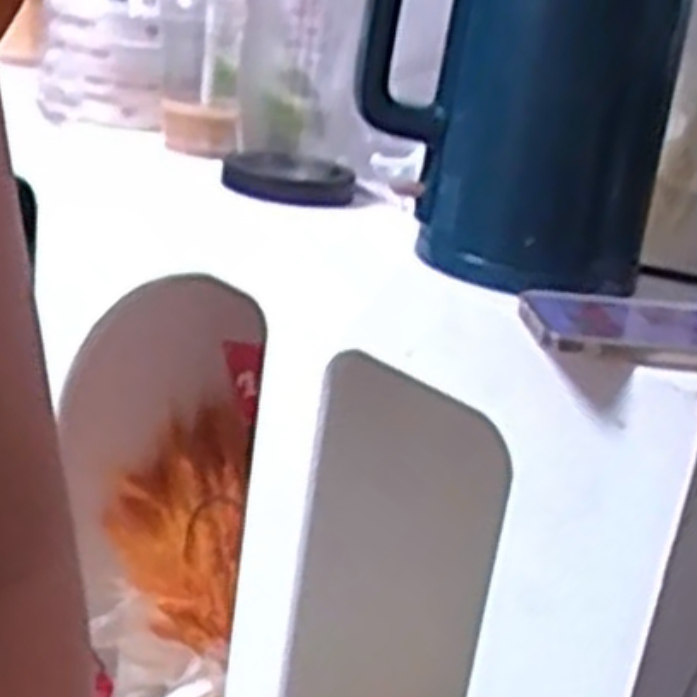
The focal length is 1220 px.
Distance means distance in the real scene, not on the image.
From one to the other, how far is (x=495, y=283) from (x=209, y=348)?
0.528m

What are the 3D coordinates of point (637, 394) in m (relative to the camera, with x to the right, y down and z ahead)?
(0.151, 0.024, 0.639)

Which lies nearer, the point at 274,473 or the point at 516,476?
the point at 516,476

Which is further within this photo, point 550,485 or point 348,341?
point 348,341

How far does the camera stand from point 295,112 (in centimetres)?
95.9

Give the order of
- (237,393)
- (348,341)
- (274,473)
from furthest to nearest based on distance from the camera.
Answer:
(237,393) > (274,473) > (348,341)

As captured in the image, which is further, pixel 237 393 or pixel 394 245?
pixel 237 393

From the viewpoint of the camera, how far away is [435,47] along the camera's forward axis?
77.5 cm

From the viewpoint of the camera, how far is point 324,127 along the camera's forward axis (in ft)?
3.095

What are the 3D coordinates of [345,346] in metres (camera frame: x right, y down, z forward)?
(-0.002, -0.001, 0.816)

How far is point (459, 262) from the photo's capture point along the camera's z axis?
0.762 meters

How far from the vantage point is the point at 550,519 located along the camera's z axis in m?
0.694

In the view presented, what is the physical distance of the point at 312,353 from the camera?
84.5 cm

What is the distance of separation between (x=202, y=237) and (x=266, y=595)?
0.920 feet

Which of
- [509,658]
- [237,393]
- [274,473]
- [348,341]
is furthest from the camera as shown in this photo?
[237,393]

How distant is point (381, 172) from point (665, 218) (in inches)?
8.07

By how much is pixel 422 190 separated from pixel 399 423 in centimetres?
15.3

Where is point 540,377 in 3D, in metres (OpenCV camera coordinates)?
(0.107, 0.017, 0.685)

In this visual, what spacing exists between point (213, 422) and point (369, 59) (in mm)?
544

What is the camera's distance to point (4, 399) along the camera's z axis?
0.271 meters

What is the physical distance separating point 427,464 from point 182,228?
0.290 m

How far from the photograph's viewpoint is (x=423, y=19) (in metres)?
0.771

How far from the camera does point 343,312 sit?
82.6 centimetres
